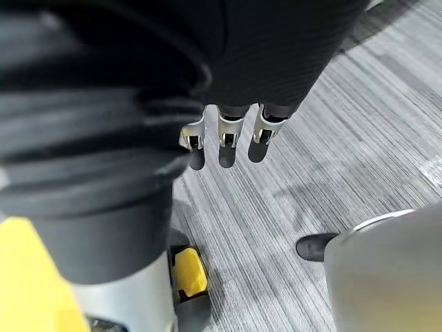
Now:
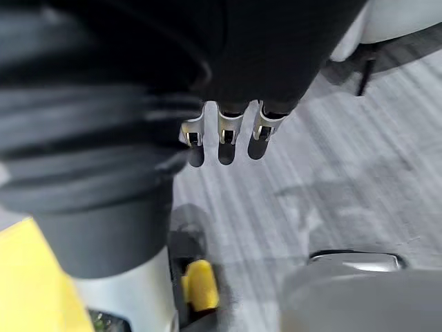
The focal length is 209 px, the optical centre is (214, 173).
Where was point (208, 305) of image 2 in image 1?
[199, 289]
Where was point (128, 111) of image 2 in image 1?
on the gripper
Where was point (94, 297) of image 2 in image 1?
on the gripper
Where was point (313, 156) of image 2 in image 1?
[280, 139]
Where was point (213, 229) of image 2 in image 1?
[197, 219]
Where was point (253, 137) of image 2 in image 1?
on the gripper
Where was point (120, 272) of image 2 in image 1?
on the gripper
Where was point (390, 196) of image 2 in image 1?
[349, 165]
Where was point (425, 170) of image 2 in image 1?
[377, 138]
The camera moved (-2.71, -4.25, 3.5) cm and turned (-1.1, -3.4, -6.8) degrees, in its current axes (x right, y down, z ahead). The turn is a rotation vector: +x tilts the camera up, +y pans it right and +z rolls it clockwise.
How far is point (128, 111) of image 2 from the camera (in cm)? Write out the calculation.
In image 1: it moves with the camera, so can't triangulate
Depth by eye ≈ 4.8 cm
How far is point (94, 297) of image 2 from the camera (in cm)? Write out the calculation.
In image 1: it moves with the camera, so can't triangulate
Depth by eye ≈ 6.3 cm
